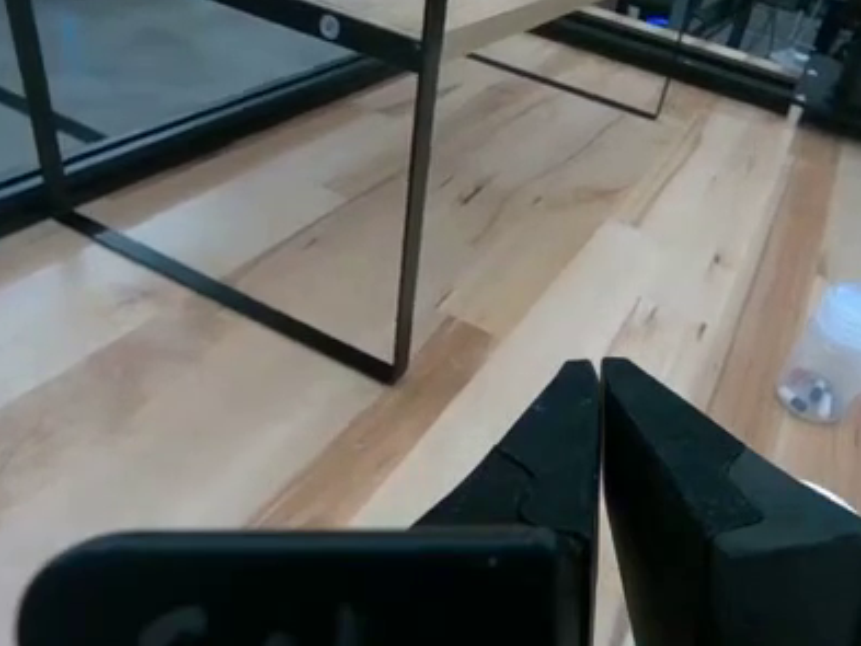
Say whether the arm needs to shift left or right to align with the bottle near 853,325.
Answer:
Right.
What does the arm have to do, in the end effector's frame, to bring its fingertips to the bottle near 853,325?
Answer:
12.9 cm right; 7.2 cm down; 18.4 cm forward.
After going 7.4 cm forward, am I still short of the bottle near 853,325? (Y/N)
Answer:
Y.
